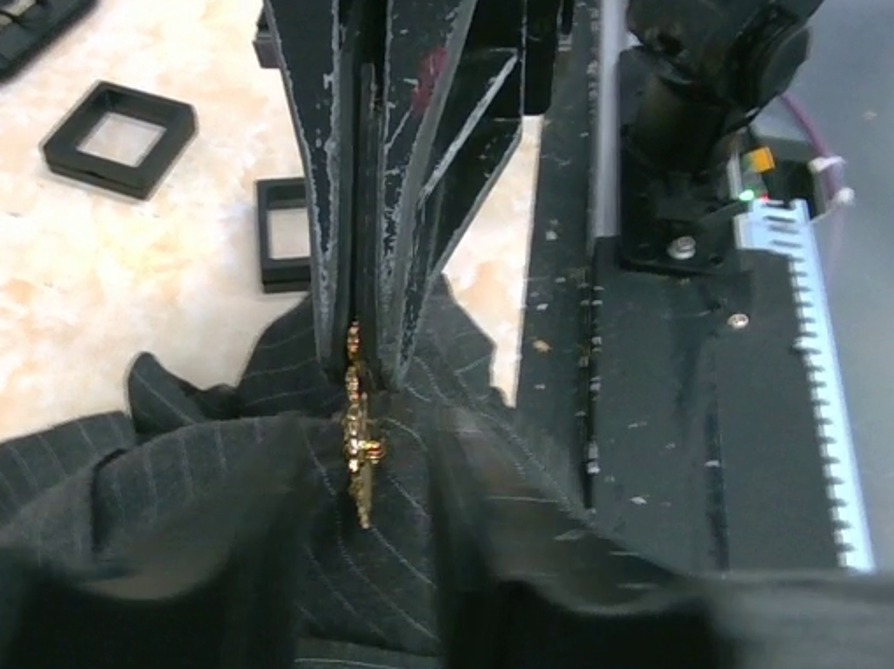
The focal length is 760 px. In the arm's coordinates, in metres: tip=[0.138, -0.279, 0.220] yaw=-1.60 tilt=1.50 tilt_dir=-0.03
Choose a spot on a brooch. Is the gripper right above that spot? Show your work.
Brooch: at (362, 443)
Spot straight below the gripper: (375, 427)
Offset right in the image ~ -0.002 m
Offset up in the image ~ -0.004 m
Image right, in the arm's axes = (cos(yaw), sin(yaw)) = (cos(-1.60), sin(-1.60)) = (-0.029, -1.000)
Image up, in the arm's axes = (-sin(yaw), cos(yaw)) = (1.000, -0.029)
Move = offset right * image right + offset up * image up = -0.002 * (-0.029, -1.000) + (-0.004) * (1.000, -0.029) = (-0.004, 0.002) m
Goal = tip + move = (0.138, -0.279) + (-0.004, 0.002) = (0.134, -0.277) m
Length of the move = sqrt((-0.004)**2 + 0.002**2) = 0.004 m
Lined up (within 0.02 m)? 0.004 < 0.02, so yes
